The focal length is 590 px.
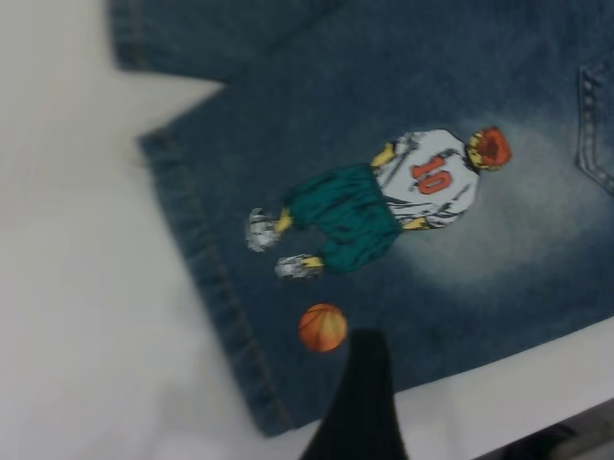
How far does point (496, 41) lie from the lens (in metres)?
0.354

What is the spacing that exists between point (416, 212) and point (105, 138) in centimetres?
20.2

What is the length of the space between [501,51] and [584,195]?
0.099m

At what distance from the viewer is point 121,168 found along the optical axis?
1.223 feet

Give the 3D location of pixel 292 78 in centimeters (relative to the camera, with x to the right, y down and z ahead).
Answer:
(-1.3, -9.8, 36.5)

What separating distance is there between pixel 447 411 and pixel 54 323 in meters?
0.241

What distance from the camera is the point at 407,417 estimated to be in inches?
13.50

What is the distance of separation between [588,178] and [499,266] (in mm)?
73

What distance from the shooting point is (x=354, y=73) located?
0.361 meters

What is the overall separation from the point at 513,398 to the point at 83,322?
258 mm

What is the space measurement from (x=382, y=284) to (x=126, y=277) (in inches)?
6.15

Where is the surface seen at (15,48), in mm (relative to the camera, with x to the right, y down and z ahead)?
(-196, -124, 390)

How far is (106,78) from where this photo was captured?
0.383 meters

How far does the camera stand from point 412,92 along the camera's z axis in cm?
36.1

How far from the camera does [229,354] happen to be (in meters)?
0.351

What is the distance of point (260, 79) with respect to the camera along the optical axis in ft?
1.209

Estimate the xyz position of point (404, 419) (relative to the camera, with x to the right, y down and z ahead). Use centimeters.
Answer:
(5.3, 10.6, 34.2)

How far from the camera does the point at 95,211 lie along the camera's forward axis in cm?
37.0
